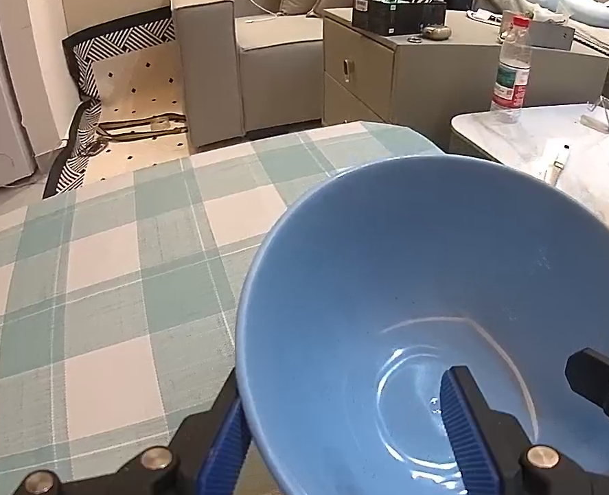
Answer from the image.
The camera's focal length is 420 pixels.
**Question:** Between the point at (198, 438) and the point at (449, 14), which is nearer the lens?
a) the point at (449, 14)
b) the point at (198, 438)
**Answer:** b)

**Question:** Compute the depth of the point at (602, 57) in camera coordinates.
a) 851 millimetres
b) 433 millimetres
**Answer:** a)

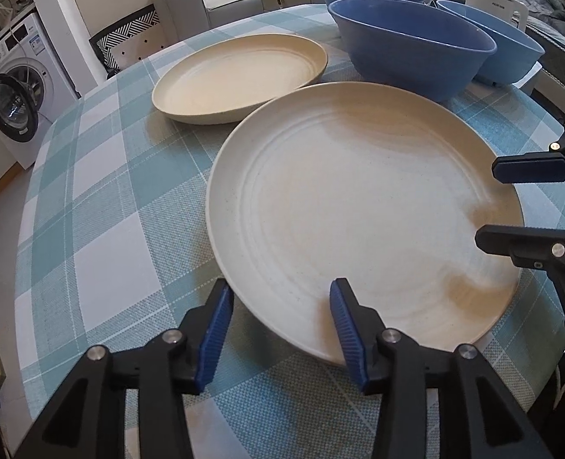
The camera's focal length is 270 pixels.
**Question:** Between the point at (91, 200) and the point at (475, 303), which is nearer the lens?
a) the point at (91, 200)
b) the point at (475, 303)
**Answer:** b)

**Question:** Compute the depth of the point at (177, 269) in camera coordinates.
a) 319 millimetres
b) 626 millimetres
c) 163 millimetres
**Answer:** c)

